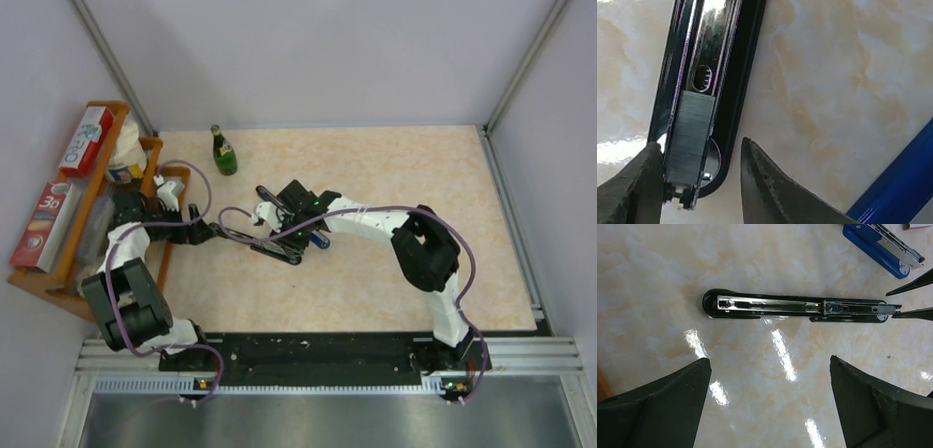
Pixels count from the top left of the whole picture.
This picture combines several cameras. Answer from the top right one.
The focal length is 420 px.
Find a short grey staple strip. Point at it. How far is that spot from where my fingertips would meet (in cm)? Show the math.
Where the fingertips would meet: pixel (702, 152), depth ≈ 14.9 cm
Short grey staple strip: pixel (691, 140), depth ≈ 14.9 cm
Forward = object depth − fingertip depth = 14.9 − 14.9 = 0.0 cm
Right of the fingertips ≈ -0.4 cm
Down from the fingertips ≈ -0.4 cm
Straight-line distance = √(forward² + right² + down²) = √(0.0² + (-0.4)² + (-0.4)²) = 0.6 cm
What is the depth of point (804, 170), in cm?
18.2
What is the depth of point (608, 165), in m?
0.188
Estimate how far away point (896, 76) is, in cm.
16.8
